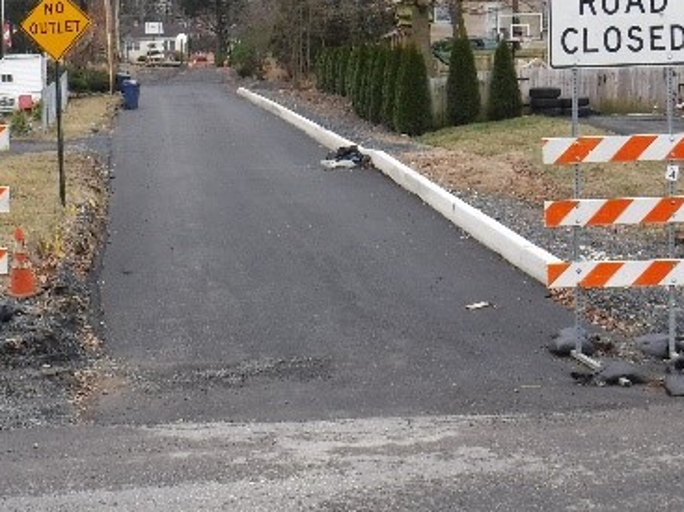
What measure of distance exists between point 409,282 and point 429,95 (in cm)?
1848

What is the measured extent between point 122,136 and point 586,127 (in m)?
10.7

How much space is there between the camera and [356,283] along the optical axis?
1212 cm

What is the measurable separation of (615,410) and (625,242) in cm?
596

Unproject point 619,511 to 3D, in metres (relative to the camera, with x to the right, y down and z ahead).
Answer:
(1.21, 1.11, 5.75)

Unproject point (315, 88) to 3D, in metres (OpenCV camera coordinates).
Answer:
(-0.99, -6.31, 48.17)

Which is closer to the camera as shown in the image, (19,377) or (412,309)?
(19,377)

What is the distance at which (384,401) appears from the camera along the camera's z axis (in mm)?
8190

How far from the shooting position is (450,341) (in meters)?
9.83

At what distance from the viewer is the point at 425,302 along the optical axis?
37.0 ft

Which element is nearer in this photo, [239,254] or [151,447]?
[151,447]

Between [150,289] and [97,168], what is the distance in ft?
34.8

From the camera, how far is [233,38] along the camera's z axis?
2976 inches

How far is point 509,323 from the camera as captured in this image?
10436mm

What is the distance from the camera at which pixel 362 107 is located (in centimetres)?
3528

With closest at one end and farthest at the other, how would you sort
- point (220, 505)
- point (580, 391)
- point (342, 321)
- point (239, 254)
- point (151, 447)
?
1. point (220, 505)
2. point (151, 447)
3. point (580, 391)
4. point (342, 321)
5. point (239, 254)

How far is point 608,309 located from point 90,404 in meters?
4.63

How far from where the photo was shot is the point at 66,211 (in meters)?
15.5

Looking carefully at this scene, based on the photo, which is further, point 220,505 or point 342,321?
point 342,321

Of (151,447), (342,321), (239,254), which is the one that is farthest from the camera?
(239,254)

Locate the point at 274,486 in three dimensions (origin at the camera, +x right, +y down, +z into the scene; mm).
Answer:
(-325, 1108, 6197)

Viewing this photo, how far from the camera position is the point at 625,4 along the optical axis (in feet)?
30.5

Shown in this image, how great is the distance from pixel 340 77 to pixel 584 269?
34049 millimetres
